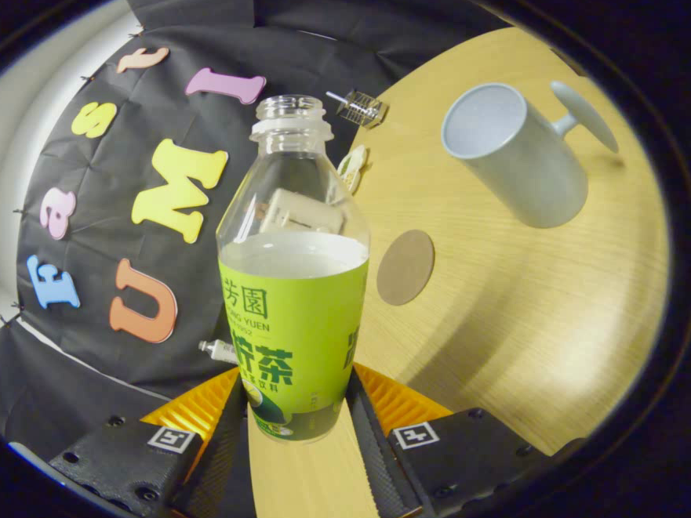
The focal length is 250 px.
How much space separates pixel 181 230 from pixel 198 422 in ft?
2.430

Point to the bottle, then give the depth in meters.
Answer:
(292,292), 0.077 meters

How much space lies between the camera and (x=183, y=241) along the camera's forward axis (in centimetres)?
64.8

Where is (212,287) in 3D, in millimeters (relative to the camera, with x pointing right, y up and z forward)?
(-404, -102, 691)

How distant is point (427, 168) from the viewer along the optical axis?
13.92 inches

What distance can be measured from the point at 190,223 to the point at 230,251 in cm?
71.5

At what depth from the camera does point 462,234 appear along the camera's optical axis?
0.810ft

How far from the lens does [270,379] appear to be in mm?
89

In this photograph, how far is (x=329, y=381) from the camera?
0.322 feet

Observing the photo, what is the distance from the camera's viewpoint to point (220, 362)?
0.725 meters

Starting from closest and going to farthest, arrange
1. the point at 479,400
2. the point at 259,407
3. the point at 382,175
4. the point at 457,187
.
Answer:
1. the point at 259,407
2. the point at 479,400
3. the point at 457,187
4. the point at 382,175

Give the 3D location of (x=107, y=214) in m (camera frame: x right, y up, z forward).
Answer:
(-0.775, 0.186, 0.546)

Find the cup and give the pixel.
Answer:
(514,154)

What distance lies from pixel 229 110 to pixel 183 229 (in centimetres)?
46.7

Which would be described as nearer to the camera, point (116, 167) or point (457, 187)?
point (457, 187)

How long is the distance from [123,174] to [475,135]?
92.7 centimetres

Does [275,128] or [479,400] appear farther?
[479,400]

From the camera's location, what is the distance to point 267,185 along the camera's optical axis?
80 mm

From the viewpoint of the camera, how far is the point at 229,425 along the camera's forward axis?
0.256ft
